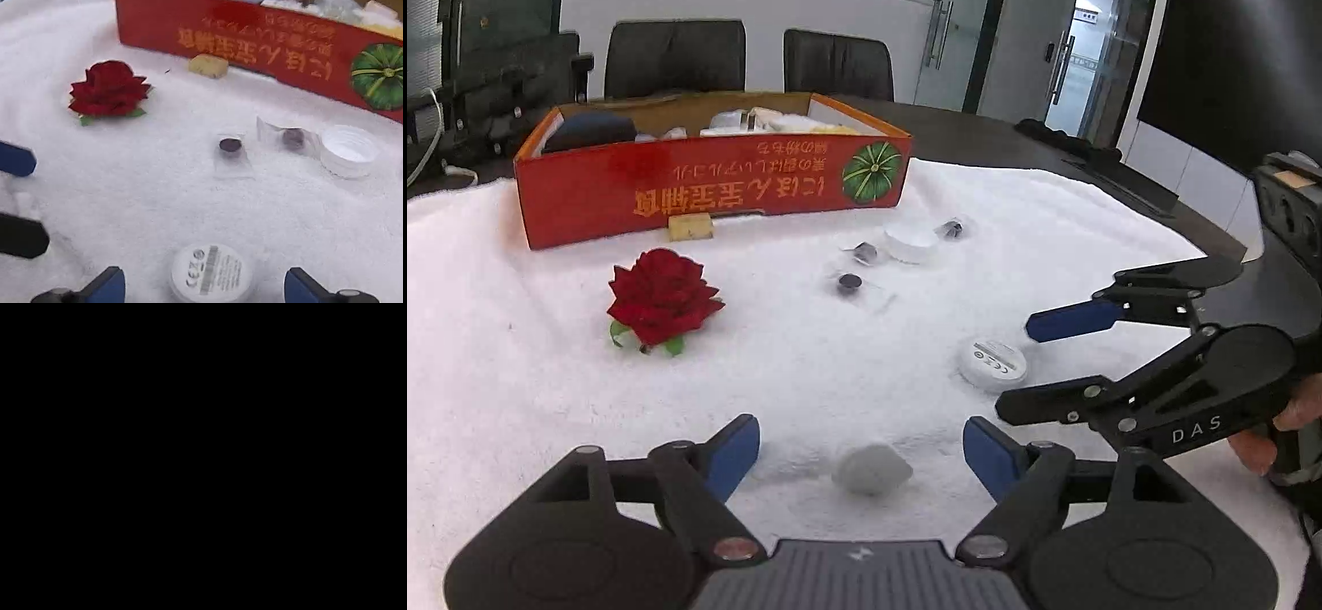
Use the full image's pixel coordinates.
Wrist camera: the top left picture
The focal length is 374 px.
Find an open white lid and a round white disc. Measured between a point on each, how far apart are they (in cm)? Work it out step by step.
Open white lid: pixel (349, 151), depth ≈ 22.9 cm
Round white disc: pixel (211, 285), depth ≈ 16.5 cm
Gap in the image plane ≈ 11.2 cm
Depth gap = 22.9 - 16.5 = 6.4 cm
Straight-line distance = sqrt(gap in the image plane^2 + depth gap^2) = sqrt(11.2^2 + 6.4^2) = 12.9 cm
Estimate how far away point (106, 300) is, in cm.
11.2
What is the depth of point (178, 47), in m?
0.358
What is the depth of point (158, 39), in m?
0.366
